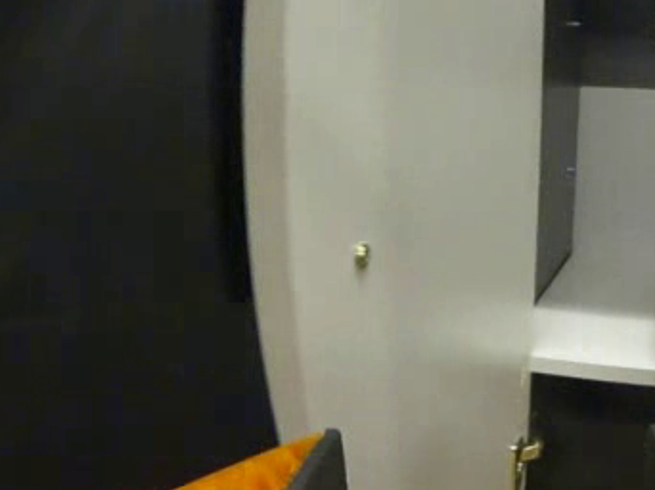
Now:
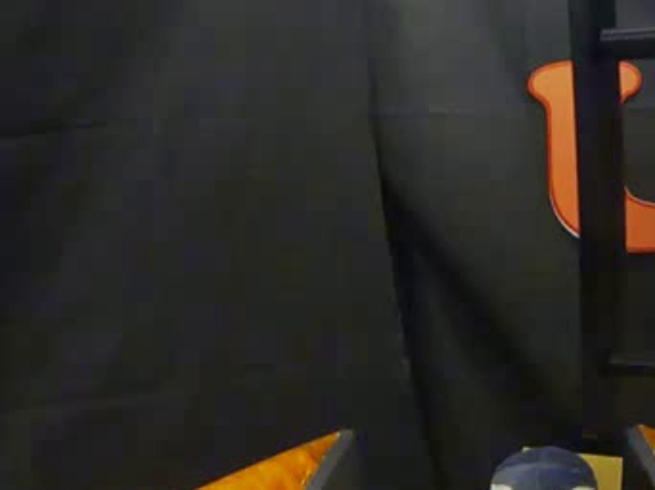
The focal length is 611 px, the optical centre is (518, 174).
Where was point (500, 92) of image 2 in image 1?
hidden
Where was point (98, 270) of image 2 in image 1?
out of view
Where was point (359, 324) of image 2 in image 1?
[235, 266]
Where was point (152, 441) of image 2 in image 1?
[36, 362]
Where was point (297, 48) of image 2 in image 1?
[195, 1]
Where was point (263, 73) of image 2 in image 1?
[160, 23]
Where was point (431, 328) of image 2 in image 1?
hidden
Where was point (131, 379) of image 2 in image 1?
[19, 302]
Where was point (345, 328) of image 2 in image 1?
[221, 268]
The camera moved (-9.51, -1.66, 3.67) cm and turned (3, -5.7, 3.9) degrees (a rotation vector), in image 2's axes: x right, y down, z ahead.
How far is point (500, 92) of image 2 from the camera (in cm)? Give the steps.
Match in image 1: hidden, so can't triangulate
Depth ≈ 83.7 cm
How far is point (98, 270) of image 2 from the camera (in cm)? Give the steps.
Match in image 1: out of view, so can't triangulate
Depth ≈ 51.1 cm
